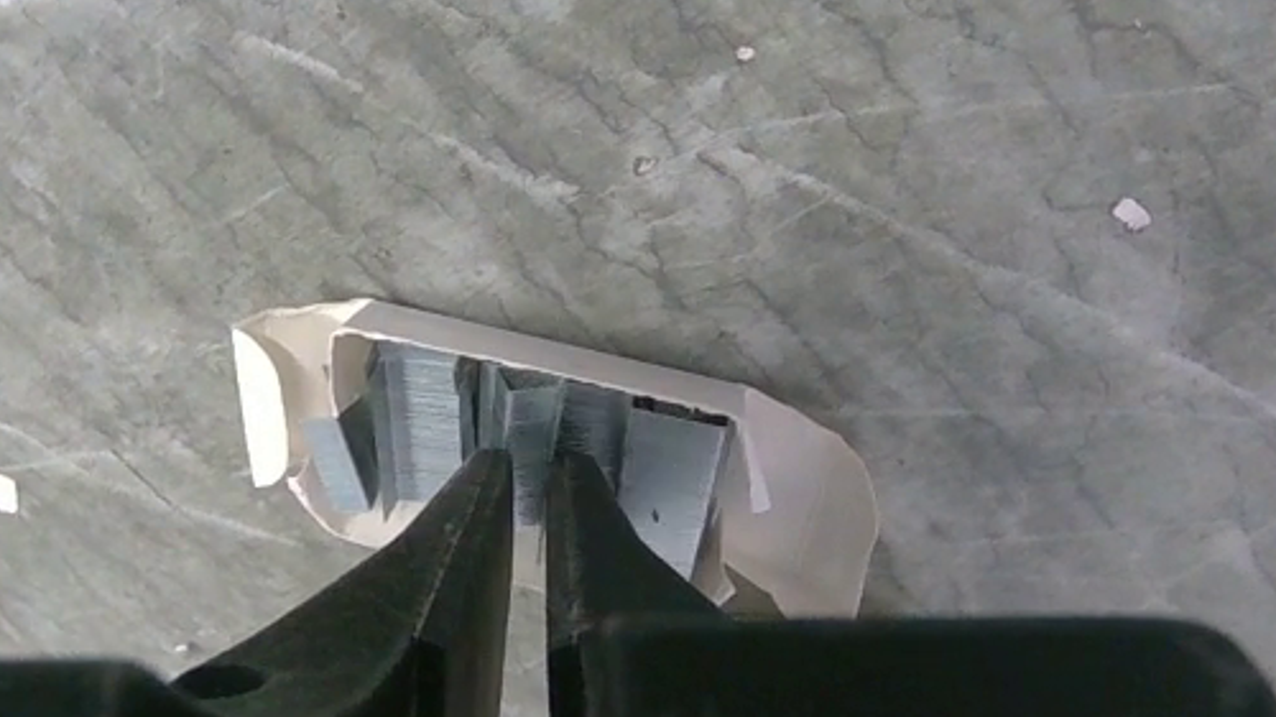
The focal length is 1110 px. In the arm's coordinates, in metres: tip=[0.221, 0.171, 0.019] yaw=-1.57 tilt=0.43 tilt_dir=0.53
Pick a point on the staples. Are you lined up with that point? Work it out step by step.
Staples: at (412, 417)
Where the gripper would land: (553, 428)
Error right in the picture ~ -0.018 m
Error up in the picture ~ 0.005 m
Picture right, in the arm's axes = (cos(yaw), sin(yaw)) = (cos(-1.57), sin(-1.57)) = (0.001, -1.000)
Picture up, in the arm's axes = (-sin(yaw), cos(yaw)) = (1.000, 0.001)
Move = error right * picture right + error up * picture up = -0.018 * (0.001, -1.000) + 0.005 * (1.000, 0.001) = (0.005, 0.018) m
Goal = tip + move = (0.221, 0.171) + (0.005, 0.018) = (0.226, 0.189) m
Length of the move = sqrt(0.005**2 + 0.018**2) = 0.019 m
Lined up (within 0.02 m)? 0.019 < 0.02, so yes
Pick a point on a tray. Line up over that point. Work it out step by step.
Tray: at (807, 501)
Where the gripper would land: (553, 428)
Error right in the picture ~ 0.037 m
Error up in the picture ~ -0.007 m
Picture right, in the arm's axes = (cos(yaw), sin(yaw)) = (cos(-1.57), sin(-1.57)) = (0.001, -1.000)
Picture up, in the arm's axes = (-sin(yaw), cos(yaw)) = (1.000, 0.001)
Move = error right * picture right + error up * picture up = 0.037 * (0.001, -1.000) + (-0.007) * (1.000, 0.001) = (-0.007, -0.037) m
Goal = tip + move = (0.221, 0.171) + (-0.007, -0.037) = (0.214, 0.134) m
Length of the move = sqrt((-0.007)**2 + (-0.037)**2) = 0.038 m
Lined up before the move (within 0.02 m)? 0.038 >= 0.02, so no
